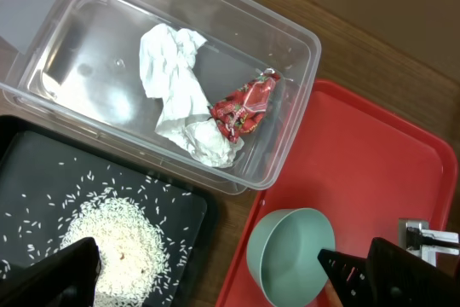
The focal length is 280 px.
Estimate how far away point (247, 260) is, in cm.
33.2
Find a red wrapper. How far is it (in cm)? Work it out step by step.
Position in the image: (238, 112)
Edge pixels: (239, 88), (260, 119)
Size in the image = √((260 − 239)² + (119 − 88)²) = 37 px
True size ≈ 5.0 cm
Depth = focal length × true size / size in the image = 280 × 5.0 / 37 = 37.8 cm
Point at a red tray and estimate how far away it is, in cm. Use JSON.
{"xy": [370, 170], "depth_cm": 42.0}
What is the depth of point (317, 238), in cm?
36.0
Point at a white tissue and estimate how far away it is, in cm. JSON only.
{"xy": [169, 47], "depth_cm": 33.4}
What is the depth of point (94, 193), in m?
0.335
